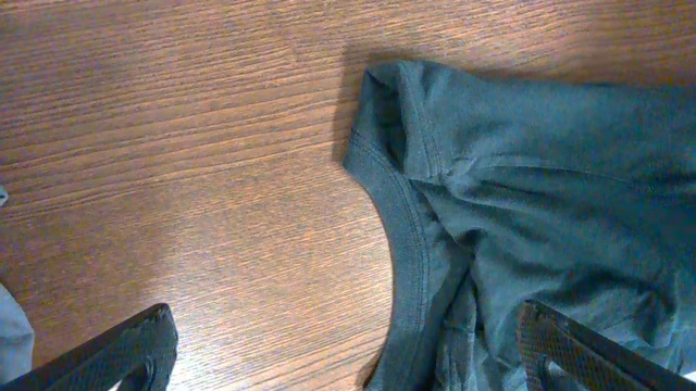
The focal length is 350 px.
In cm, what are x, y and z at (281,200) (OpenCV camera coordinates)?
(-4.4, 0.3, 22.3)

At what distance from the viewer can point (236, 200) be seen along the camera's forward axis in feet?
0.716

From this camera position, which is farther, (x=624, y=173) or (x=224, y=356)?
(x=624, y=173)

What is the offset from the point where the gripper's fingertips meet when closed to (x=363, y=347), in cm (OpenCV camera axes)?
(1.1, 7.5, 15.8)

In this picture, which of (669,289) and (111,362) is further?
(669,289)

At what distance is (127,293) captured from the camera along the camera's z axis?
21.6 centimetres

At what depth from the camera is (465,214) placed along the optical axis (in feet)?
0.810

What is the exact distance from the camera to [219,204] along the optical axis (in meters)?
0.217

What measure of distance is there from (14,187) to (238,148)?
123 millimetres

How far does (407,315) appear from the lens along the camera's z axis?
254 millimetres

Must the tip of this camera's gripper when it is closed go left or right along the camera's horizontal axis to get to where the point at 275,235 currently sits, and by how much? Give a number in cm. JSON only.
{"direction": "left", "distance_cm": 4.7}

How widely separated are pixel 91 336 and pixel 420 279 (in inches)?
8.45

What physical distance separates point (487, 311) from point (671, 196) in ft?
0.575

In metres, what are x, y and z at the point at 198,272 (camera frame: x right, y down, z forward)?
(-0.095, 0.048, 0.222)

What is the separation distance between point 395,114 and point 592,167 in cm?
15.6

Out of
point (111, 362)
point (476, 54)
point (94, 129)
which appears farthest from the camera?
point (476, 54)

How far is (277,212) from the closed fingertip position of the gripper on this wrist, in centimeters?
13.9

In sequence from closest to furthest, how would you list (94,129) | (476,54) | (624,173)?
1. (94,129)
2. (476,54)
3. (624,173)

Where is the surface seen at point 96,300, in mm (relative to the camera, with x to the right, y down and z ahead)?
(-155, 64, 213)

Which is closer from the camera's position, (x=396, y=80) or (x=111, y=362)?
(x=111, y=362)

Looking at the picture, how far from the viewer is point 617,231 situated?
0.869 feet

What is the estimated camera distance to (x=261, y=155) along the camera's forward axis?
0.216 m

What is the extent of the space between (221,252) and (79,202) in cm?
8.4

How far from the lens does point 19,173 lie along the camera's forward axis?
0.635 feet

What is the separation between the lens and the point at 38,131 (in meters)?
0.192

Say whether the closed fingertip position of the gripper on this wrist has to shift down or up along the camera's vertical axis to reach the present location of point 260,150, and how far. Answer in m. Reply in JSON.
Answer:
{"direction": "up", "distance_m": 0.062}

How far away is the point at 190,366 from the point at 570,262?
278 mm
